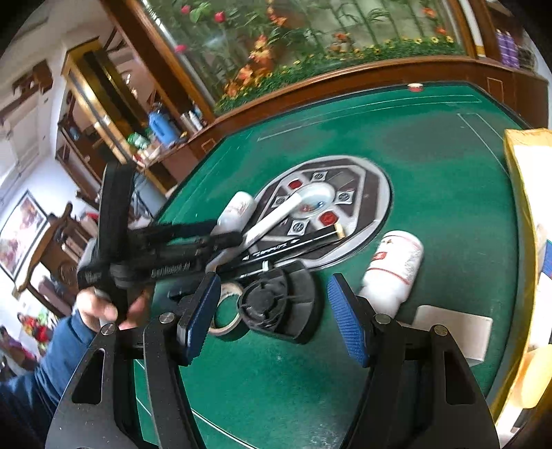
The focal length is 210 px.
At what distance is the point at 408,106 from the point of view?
30.7 cm

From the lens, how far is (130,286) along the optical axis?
137mm

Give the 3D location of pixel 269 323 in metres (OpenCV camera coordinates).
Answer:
(-0.003, 0.070, 0.143)

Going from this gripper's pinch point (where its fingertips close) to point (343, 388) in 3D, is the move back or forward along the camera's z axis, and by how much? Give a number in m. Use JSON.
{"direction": "back", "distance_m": 0.023}

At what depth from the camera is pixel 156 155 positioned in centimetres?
161.6

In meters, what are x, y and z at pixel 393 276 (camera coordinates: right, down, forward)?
(0.074, 0.032, 0.115)

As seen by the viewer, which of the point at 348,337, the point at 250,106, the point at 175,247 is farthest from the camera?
the point at 250,106

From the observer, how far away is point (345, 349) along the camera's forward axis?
4.98 inches

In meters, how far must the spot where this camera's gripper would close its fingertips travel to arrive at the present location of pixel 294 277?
0.04

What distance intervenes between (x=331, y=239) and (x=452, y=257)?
0.374 feet

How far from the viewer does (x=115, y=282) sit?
13.1 centimetres

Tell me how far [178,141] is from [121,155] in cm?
98.5

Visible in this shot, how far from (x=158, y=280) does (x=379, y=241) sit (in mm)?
191

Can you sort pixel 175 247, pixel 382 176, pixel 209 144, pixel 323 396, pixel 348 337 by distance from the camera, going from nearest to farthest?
1. pixel 348 337
2. pixel 323 396
3. pixel 175 247
4. pixel 382 176
5. pixel 209 144

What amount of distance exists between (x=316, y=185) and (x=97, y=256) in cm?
25.3

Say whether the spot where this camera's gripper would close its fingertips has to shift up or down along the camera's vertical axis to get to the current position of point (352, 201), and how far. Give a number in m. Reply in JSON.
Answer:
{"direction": "up", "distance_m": 0.063}

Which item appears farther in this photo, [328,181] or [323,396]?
[328,181]

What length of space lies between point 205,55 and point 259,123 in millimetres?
999

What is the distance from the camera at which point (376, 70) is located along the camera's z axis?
0.78 meters

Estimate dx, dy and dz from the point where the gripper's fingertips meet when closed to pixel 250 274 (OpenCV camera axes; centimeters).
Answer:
(-2.4, 1.1, 7.4)

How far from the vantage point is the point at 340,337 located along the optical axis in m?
0.14

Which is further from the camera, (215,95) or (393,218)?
(215,95)

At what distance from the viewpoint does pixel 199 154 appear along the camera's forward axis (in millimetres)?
1451

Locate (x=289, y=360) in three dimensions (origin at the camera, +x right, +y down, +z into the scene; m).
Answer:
(0.012, 0.102, 0.139)

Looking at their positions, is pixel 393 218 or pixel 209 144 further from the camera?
pixel 209 144

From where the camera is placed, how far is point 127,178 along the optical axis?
133 mm

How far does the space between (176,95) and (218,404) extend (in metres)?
1.76
